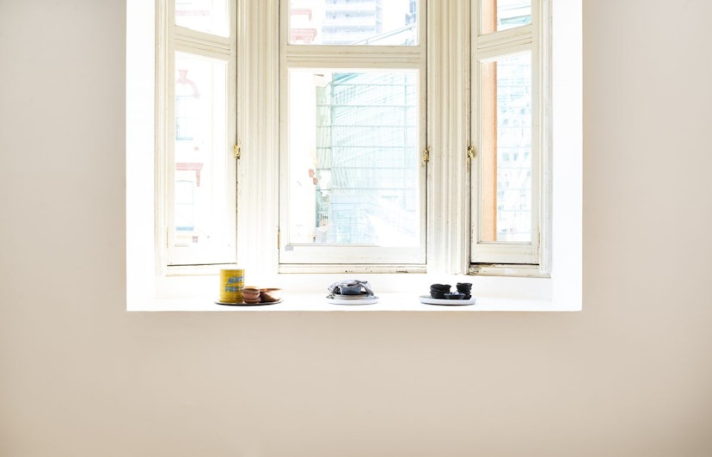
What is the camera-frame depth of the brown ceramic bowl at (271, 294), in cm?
232.2
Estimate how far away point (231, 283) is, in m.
2.340
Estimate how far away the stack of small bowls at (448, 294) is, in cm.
234.6
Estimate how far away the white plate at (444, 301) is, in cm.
230.3
